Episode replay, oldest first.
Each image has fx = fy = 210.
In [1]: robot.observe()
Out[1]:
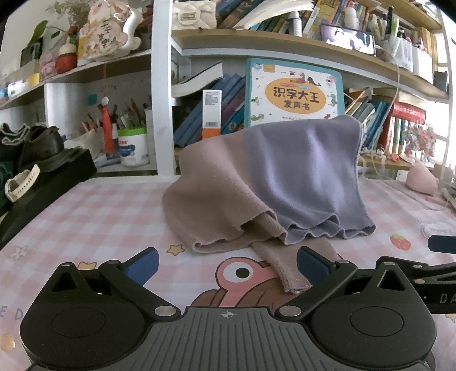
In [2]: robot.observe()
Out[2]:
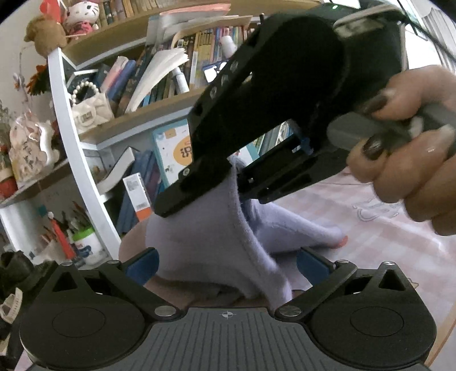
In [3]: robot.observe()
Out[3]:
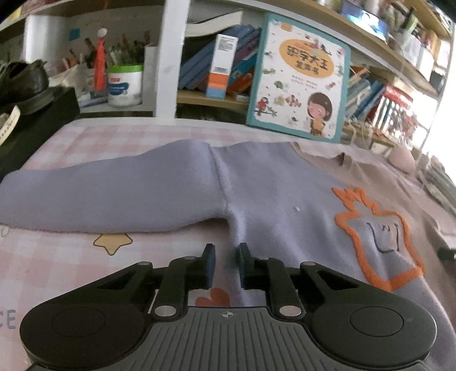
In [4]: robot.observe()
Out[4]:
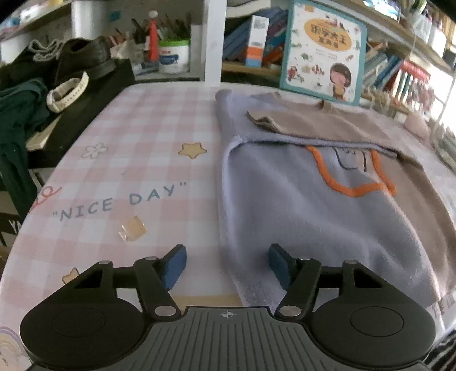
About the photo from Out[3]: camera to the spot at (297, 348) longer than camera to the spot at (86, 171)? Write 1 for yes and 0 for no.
0
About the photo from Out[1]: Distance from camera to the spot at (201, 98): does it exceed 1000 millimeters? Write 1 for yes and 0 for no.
0
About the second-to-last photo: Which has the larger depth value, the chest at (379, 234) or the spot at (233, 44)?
I'd go with the spot at (233, 44).
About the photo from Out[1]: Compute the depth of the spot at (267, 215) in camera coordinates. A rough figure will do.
Approximately 226 millimeters.
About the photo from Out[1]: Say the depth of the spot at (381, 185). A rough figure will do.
Somewhere near 430 millimeters.
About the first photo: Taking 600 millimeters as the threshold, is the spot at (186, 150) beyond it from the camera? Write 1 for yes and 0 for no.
0
